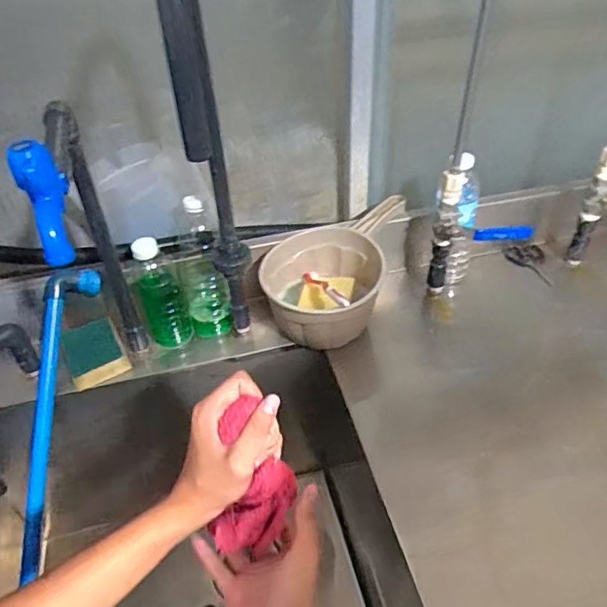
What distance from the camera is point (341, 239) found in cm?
78.1

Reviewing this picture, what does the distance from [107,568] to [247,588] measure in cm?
12.7

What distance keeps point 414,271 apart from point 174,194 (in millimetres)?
404

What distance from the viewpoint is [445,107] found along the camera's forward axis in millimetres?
897

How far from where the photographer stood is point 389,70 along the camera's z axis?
822 mm

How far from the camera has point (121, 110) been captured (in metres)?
0.79

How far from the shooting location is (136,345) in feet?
2.46

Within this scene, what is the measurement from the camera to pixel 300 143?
32.55 inches

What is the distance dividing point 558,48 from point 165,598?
112.2 cm

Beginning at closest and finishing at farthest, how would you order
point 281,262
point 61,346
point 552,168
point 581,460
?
point 581,460 < point 61,346 < point 281,262 < point 552,168

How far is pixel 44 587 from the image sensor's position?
37.8 centimetres

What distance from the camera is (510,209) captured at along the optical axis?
86.3cm

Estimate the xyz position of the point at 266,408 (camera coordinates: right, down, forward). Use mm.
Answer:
(-30, 85, 430)

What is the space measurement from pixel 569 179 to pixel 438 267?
305mm

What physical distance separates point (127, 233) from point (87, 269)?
73 millimetres

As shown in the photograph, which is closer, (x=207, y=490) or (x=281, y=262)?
(x=207, y=490)

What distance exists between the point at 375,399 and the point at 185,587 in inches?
16.82

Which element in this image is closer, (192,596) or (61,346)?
(61,346)

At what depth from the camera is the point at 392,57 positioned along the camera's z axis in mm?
820

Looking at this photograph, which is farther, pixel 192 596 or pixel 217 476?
pixel 192 596

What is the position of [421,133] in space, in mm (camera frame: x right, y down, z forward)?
(202, -290, 903)

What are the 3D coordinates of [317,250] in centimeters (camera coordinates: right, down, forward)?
(2.1, -8.0, 79.1)

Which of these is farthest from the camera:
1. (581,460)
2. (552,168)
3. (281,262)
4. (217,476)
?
(552,168)
